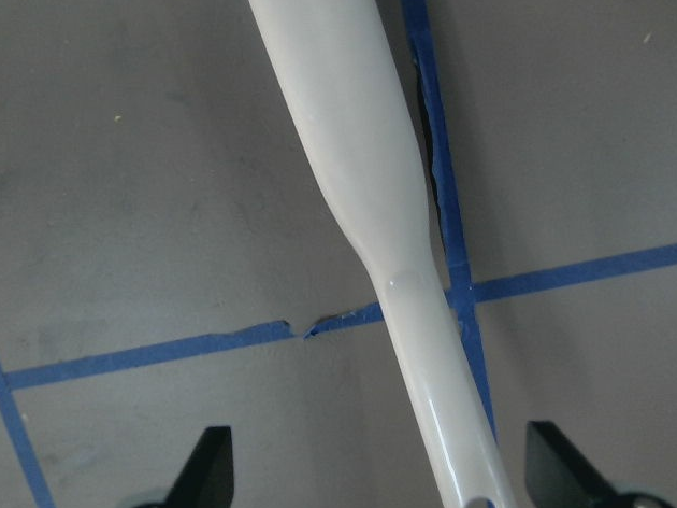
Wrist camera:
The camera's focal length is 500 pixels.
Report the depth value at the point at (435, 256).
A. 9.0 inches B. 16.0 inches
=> A.
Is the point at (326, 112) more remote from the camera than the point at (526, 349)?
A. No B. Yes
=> A.
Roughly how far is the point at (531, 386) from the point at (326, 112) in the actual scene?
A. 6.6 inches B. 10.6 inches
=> A.
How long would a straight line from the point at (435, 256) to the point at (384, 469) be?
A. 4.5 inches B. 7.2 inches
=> A.
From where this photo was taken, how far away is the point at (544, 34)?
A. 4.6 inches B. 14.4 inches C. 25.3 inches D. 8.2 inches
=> D.
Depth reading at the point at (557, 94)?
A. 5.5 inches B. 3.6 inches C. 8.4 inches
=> C.
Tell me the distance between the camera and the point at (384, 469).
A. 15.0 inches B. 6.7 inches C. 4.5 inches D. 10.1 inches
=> D.
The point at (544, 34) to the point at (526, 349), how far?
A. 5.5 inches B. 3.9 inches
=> A.
